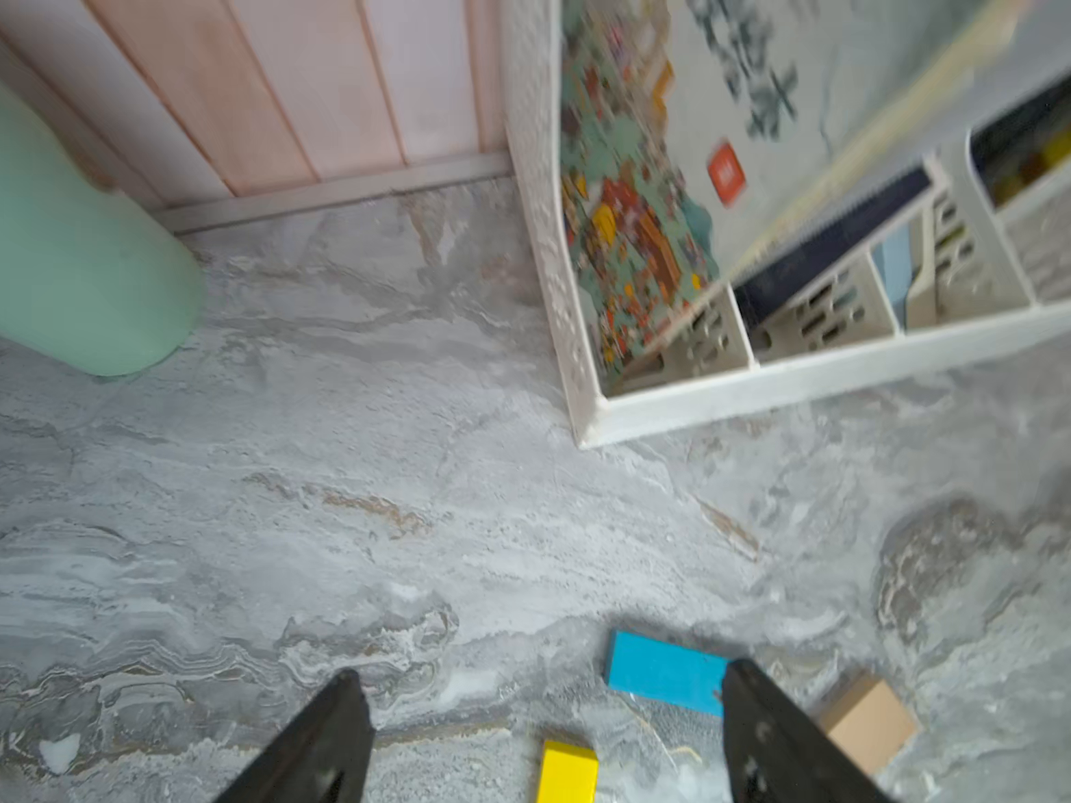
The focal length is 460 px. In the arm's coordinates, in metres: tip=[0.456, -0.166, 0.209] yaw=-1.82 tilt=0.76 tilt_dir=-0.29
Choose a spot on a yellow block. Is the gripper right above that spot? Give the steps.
Yellow block: at (567, 778)
Spot straight below the gripper: (534, 604)
Gap right in the picture ~ 0.018 m
Gap up in the picture ~ -0.082 m
Picture right, in the arm's axes = (cos(yaw), sin(yaw)) = (cos(-1.82), sin(-1.82)) = (-0.247, -0.969)
Picture up, in the arm's axes = (-sin(yaw), cos(yaw)) = (0.969, -0.247)
Move = gap right * picture right + gap up * picture up = 0.018 * (-0.247, -0.969) + (-0.082) * (0.969, -0.247) = (-0.084, 0.003) m
Goal = tip + move = (0.456, -0.166) + (-0.084, 0.003) = (0.372, -0.163) m
Length of the move = sqrt((-0.084)**2 + 0.003**2) = 0.084 m
Lined up (within 0.02 m)? 0.084 >= 0.02, so no
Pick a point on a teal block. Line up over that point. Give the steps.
Teal block: at (663, 671)
Spot straight below the gripper: (534, 604)
Gap right in the picture ~ 0.073 m
Gap up in the picture ~ -0.033 m
Picture right, in the arm's axes = (cos(yaw), sin(yaw)) = (cos(-1.82), sin(-1.82)) = (-0.247, -0.969)
Picture up, in the arm's axes = (-sin(yaw), cos(yaw)) = (0.969, -0.247)
Move = gap right * picture right + gap up * picture up = 0.073 * (-0.247, -0.969) + (-0.033) * (0.969, -0.247) = (-0.050, -0.063) m
Goal = tip + move = (0.456, -0.166) + (-0.050, -0.063) = (0.406, -0.229) m
Length of the move = sqrt((-0.050)**2 + (-0.063)**2) = 0.080 m
Lined up before the move (within 0.02 m)? 0.080 >= 0.02, so no
